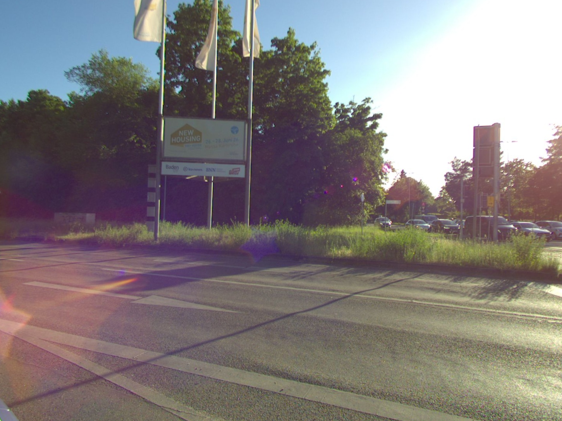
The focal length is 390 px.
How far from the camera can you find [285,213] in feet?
108

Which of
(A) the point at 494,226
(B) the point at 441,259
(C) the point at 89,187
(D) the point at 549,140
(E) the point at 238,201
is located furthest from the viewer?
(D) the point at 549,140

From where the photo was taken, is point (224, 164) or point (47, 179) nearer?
point (224, 164)

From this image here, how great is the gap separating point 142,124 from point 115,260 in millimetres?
30979

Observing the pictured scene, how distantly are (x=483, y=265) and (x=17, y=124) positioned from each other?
198 feet

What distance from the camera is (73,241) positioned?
48.8 feet

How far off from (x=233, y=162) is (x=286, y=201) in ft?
60.9

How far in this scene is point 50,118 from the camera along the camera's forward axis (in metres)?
49.3

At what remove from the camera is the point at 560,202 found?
72.8 m

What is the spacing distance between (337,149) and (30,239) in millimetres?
23787

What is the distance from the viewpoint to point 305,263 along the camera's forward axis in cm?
1047

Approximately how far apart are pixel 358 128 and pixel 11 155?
38.1 metres

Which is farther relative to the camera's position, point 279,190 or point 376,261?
point 279,190

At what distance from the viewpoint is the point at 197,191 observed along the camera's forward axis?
111 ft

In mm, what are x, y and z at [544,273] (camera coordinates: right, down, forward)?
(5705, 1330, 8284)

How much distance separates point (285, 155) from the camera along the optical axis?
32.7 meters

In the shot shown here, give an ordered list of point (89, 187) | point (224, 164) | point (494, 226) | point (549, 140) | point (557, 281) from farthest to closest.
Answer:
point (549, 140)
point (89, 187)
point (494, 226)
point (224, 164)
point (557, 281)

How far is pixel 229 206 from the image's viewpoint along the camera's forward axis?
32634 millimetres

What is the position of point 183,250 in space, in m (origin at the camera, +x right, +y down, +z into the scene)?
(-3.11, 1.23, 12.52)

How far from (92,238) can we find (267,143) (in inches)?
798

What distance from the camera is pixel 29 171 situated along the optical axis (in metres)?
39.8

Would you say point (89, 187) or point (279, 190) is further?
point (89, 187)

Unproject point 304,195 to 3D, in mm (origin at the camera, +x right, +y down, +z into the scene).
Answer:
(2032, -1272, 33020)
